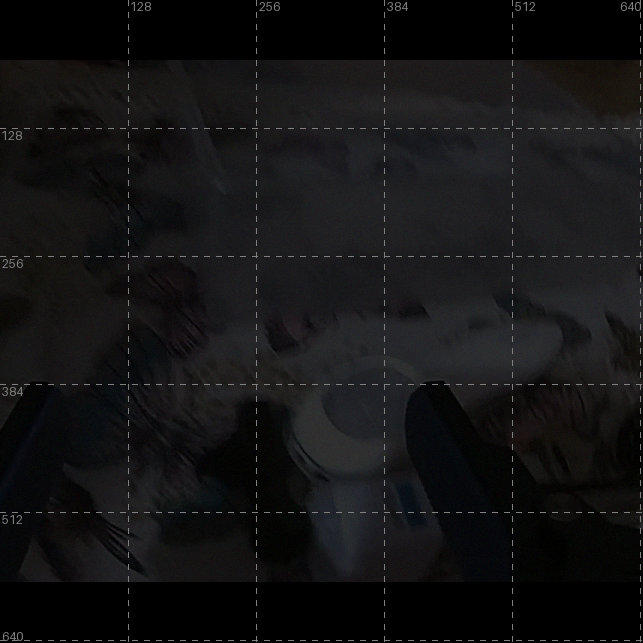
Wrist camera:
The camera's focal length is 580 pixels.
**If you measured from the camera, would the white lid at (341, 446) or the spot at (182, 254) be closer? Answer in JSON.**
{"estimate": "white lid at (341, 446)"}

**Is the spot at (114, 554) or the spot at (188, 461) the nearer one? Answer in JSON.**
{"estimate": "spot at (114, 554)"}

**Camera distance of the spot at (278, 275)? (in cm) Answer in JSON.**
{"estimate_cm": 23}

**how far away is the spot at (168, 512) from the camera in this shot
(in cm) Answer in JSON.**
{"estimate_cm": 18}

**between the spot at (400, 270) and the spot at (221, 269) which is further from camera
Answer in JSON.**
{"estimate": "spot at (400, 270)"}

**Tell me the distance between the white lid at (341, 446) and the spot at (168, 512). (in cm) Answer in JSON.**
{"estimate_cm": 6}

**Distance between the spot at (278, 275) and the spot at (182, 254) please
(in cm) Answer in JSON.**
{"estimate_cm": 6}

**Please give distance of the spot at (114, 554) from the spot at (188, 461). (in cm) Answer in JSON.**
{"estimate_cm": 4}

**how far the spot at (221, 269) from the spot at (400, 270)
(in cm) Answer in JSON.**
{"estimate_cm": 8}

